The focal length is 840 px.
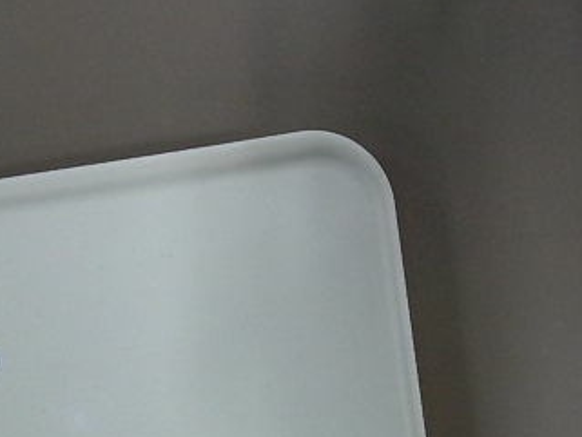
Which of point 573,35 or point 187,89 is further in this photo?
point 187,89

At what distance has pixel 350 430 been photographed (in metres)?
0.354

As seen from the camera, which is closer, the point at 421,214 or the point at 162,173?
the point at 421,214

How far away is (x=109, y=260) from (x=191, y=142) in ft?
0.209

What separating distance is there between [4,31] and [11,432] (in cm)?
18.2

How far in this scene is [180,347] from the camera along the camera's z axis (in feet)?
1.221

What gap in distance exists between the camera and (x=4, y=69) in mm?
397

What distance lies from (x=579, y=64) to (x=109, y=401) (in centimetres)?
24.9

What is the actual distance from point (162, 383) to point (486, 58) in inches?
7.78

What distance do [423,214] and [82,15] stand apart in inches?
7.04

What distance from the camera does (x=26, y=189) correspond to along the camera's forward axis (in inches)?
15.26

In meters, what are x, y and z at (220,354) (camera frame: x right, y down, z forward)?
(-0.030, 0.059, 0.368)

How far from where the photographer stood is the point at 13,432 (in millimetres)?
389

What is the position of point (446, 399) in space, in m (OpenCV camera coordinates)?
(0.065, 0.076, 0.346)

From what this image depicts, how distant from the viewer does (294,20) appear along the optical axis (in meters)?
0.365

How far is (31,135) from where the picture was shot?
1.290ft

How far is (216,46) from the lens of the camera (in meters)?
0.373

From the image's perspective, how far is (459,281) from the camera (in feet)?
1.134

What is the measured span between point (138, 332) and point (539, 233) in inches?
7.03

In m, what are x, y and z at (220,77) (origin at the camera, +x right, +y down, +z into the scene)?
(-0.031, -0.062, 0.372)
